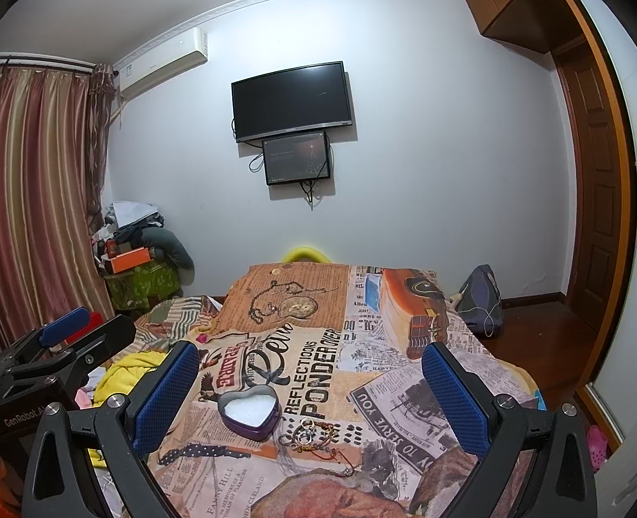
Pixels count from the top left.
Operator: Say the depth of the spot at pixel (216,308). Report lengths in centimeters. No need to be exact. Leave out the unit.
Robot: 117
Operator: the spot at pixel (235,452) further from lens than the spot at pixel (237,240)
True or false?
Robot: False.
Operator: In three-dimensional space, how far apart are the spot at pixel (322,312) and the spot at pixel (297,143), in centimeters? No need to be exact. Leave out the unit.
Robot: 109
